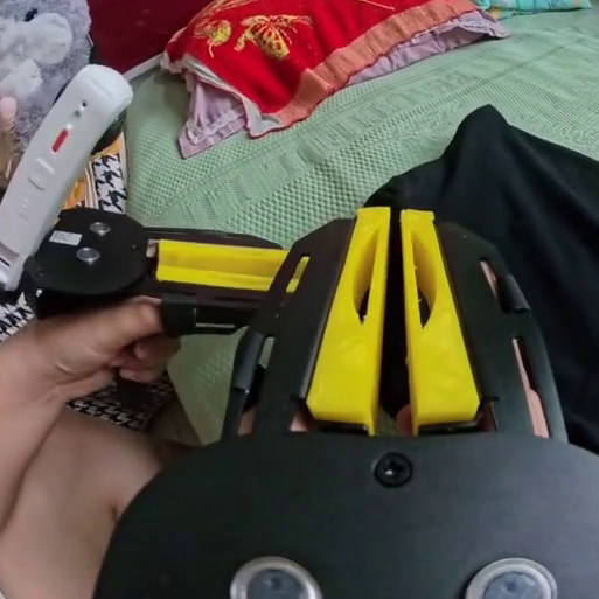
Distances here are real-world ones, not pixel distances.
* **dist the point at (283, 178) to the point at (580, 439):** 33.6 cm
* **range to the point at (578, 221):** 18.5 cm
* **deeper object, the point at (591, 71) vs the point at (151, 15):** the point at (151, 15)
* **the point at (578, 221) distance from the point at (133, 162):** 51.3 cm
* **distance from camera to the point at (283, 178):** 32.2 cm
